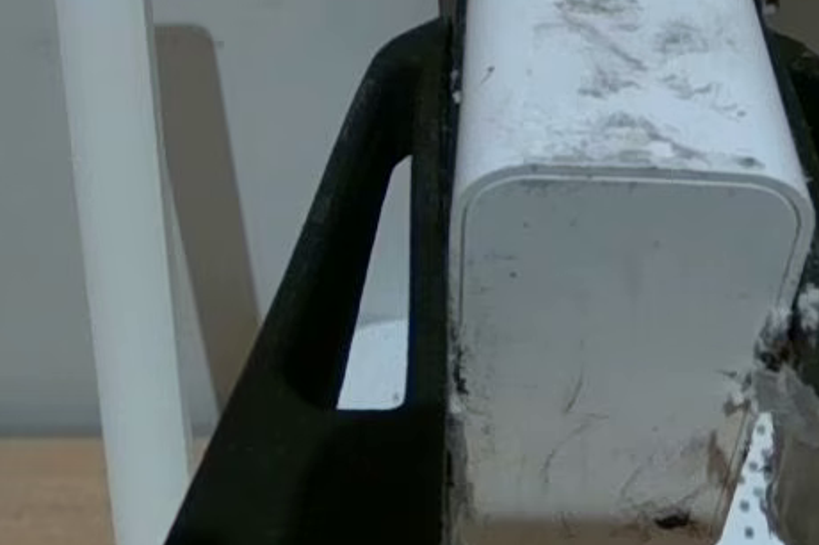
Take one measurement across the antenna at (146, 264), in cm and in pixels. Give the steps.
Actual span ≈ 1.5 cm
Endpoints: (84, 272), (182, 261)
Span in the image = √((182 - 84)² + (272 - 261)²) = 99 px
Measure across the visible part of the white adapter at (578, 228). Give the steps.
Actual span ≈ 2.7 cm
Endpoints: (450, 222), (810, 240)
Span in the image = √((810 - 450)² + (240 - 222)²) = 360 px
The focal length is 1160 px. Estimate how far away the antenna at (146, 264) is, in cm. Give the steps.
Depth = focal length × actual span / span in the image = 1160 × 1.5 / 99 = 17.6 cm
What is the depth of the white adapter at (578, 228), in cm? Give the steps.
Depth = focal length × actual span / span in the image = 1160 × 2.7 / 360 = 8.7 cm
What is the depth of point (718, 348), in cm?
9.4
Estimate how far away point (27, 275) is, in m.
0.256
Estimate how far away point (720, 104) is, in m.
0.092
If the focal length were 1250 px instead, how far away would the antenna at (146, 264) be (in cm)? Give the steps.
Depth = focal length × actual span / span in the image = 1250 × 1.5 / 99 = 18.9 cm
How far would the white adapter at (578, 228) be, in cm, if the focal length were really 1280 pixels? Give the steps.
Depth = focal length × actual span / span in the image = 1280 × 2.7 / 360 = 9.6 cm
